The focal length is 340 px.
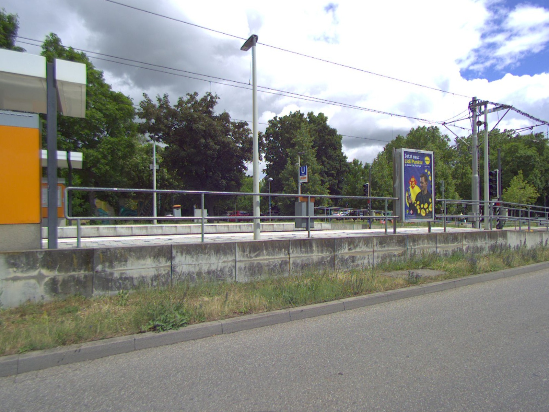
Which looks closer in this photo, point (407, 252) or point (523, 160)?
point (407, 252)

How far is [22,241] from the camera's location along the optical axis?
15.9 feet

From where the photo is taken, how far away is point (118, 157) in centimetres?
2577

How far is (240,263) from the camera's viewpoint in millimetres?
6465

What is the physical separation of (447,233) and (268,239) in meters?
5.77

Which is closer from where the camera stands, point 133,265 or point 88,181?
point 133,265

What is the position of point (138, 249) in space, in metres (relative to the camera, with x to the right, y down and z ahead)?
(-2.23, 0.68, 5.50)

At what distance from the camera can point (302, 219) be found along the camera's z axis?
7.39m

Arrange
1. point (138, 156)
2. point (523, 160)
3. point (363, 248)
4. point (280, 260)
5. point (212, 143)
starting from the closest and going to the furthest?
1. point (280, 260)
2. point (363, 248)
3. point (212, 143)
4. point (138, 156)
5. point (523, 160)

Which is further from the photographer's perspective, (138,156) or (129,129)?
(138,156)

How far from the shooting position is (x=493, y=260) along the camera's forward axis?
8474 mm

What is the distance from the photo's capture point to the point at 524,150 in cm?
5635

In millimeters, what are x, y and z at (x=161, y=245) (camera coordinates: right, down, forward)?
(-1913, 643, 5678)

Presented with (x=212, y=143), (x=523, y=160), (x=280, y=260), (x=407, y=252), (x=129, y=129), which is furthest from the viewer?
(x=523, y=160)

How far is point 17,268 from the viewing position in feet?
15.3

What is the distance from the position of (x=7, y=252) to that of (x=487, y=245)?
454 inches

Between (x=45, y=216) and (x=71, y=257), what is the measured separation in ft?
2.26

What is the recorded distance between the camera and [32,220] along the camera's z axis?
193 inches

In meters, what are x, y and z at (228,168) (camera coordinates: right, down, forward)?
(-3.55, -2.72, 25.68)

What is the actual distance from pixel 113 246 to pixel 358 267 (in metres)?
5.13

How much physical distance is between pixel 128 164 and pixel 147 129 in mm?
8987

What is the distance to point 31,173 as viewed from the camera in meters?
4.87

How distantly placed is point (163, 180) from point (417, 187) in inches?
984
